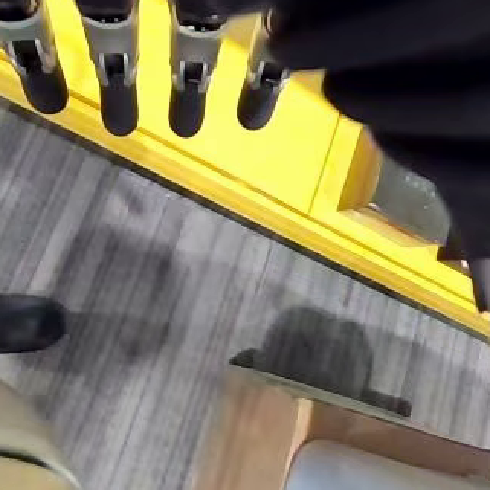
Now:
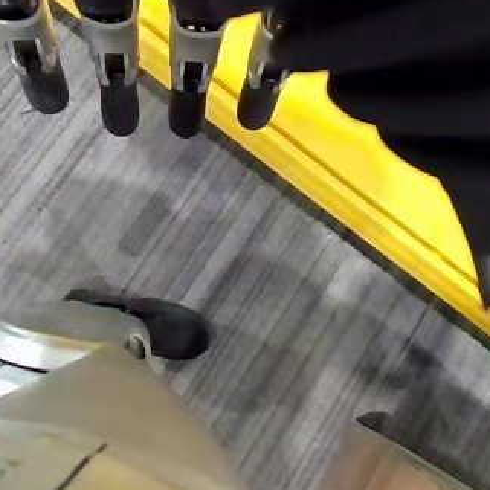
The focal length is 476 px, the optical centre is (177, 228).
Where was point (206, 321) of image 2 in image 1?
[59, 304]
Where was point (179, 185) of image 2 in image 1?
out of view
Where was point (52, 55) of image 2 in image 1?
on the gripper
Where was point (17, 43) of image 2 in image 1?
on the gripper
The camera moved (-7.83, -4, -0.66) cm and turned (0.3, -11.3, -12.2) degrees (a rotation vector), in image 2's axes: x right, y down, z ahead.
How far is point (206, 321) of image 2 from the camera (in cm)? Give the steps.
Same point in image 1: (59, 304)
Lens distortion: small
Corrected for the turn = (59, 304) rotated by (-0.3, 11.3, 12.2) degrees = (141, 288)
Shift in x = 141 - 206 = -65 px
Pixels from centre = 141 - 177 = -36 px
Depth = (focal length × move right - pixels from centre × move ahead) / shift = (476 × (-7.83) - (-36) × (-0.66)) / (-65) = (-3727.08 - 23.76) / (-65) = -3750.84 / (-65) = 57.7 cm
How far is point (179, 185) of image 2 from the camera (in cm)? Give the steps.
Same point in image 1: out of view, so can't triangulate
Depth ≈ 58.1 cm
